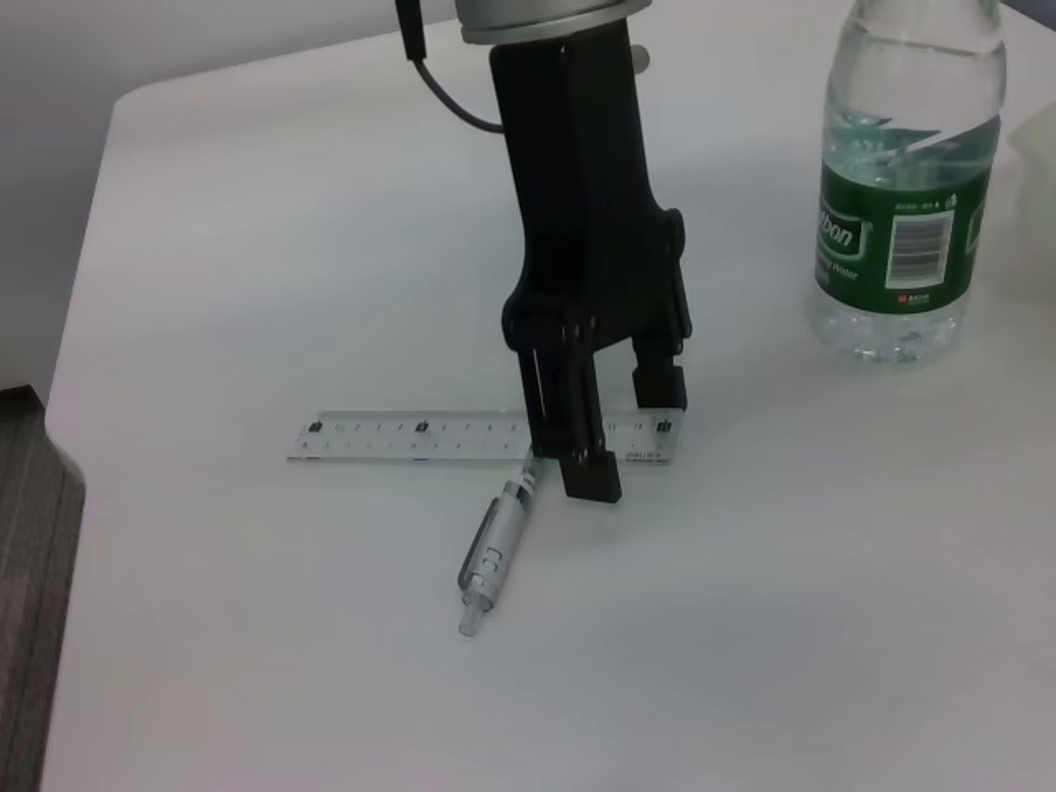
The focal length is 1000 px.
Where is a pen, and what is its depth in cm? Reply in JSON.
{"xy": [485, 568], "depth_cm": 33.4}
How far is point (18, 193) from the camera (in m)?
0.779
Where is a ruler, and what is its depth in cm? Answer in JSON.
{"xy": [644, 436], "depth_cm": 38.1}
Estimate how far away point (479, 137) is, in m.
0.605
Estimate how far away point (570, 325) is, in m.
0.306
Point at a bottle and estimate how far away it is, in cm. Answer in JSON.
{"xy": [914, 99], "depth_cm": 33.3}
